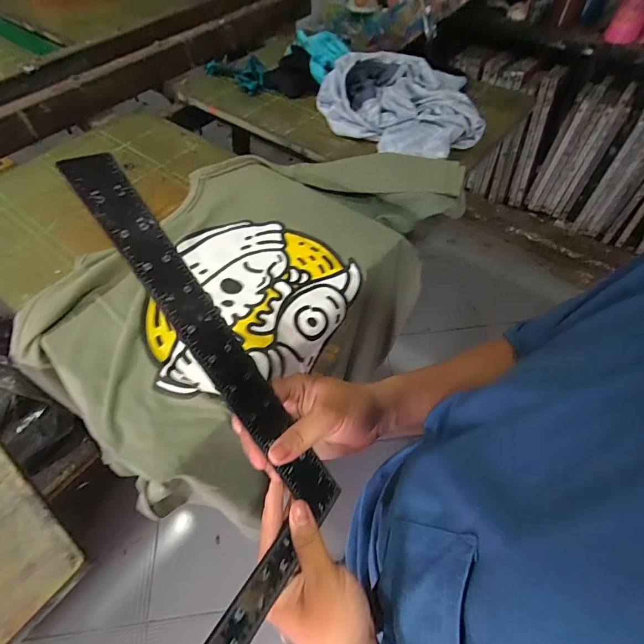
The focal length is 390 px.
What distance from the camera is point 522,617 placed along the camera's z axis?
167mm

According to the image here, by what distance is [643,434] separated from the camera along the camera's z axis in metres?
0.17

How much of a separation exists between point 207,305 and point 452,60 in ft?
6.48

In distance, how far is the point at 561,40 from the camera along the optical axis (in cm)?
152.5

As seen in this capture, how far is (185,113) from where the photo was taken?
0.91 metres

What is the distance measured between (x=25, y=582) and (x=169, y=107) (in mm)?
960

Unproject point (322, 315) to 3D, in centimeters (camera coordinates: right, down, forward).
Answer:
(0.1, -0.8, 45.6)

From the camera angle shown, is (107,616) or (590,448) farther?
(107,616)

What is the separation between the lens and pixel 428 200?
0.59m

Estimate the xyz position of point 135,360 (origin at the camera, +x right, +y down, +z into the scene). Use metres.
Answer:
(-0.199, 0.041, 0.416)

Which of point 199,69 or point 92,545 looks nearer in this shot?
point 199,69

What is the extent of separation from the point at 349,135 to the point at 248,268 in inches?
13.44

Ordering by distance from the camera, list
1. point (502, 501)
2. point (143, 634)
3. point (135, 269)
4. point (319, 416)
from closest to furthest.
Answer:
point (502, 501)
point (135, 269)
point (319, 416)
point (143, 634)

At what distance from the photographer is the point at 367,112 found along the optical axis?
25.73 inches

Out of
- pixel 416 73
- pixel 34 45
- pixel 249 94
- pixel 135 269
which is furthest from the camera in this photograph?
pixel 34 45

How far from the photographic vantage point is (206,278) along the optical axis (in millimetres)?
499

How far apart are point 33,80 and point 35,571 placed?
1031mm

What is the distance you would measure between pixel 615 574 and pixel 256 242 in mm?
481

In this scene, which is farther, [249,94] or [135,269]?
[249,94]

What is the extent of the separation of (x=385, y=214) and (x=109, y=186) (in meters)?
0.45

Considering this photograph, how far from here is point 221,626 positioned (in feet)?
0.74

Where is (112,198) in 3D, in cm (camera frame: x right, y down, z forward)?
(-14.0, -8.2, 26.0)

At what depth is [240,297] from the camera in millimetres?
475
